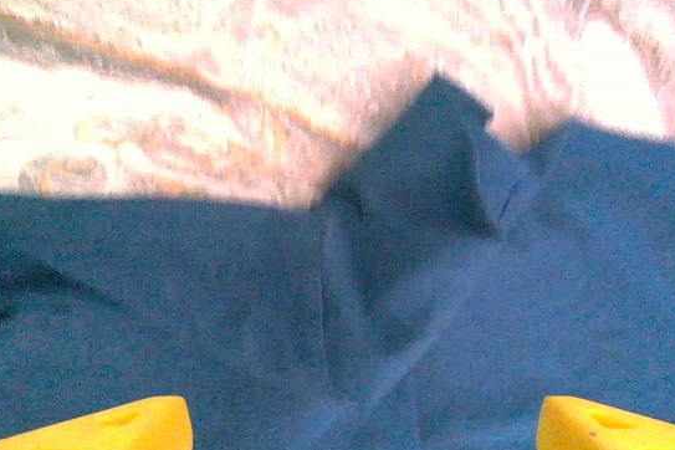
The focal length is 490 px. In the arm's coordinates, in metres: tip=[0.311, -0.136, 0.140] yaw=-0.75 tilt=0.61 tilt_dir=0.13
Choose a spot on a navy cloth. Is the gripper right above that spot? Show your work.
Navy cloth: at (277, 308)
Going straight down, the gripper lands at: (250, 331)
Offset right in the image ≈ 0.010 m
Offset up in the image ≈ 0.008 m
Image right, in the arm's axes = (cos(yaw), sin(yaw)) = (cos(-0.75), sin(-0.75)) = (0.732, -0.682)
Image up, in the arm's axes = (-sin(yaw), cos(yaw)) = (0.682, 0.732)
Move = offset right × image right + offset up × image up = 0.010 × (0.732, -0.682) + 0.008 × (0.682, 0.732) = (0.013, -0.001) m
Goal = tip + move = (0.311, -0.136) + (0.013, -0.001) = (0.324, -0.137) m
Length of the move = √(0.013² + (-0.001)²) = 0.013 m
Lined up (within 0.02 m)? 0.013 < 0.02, so yes
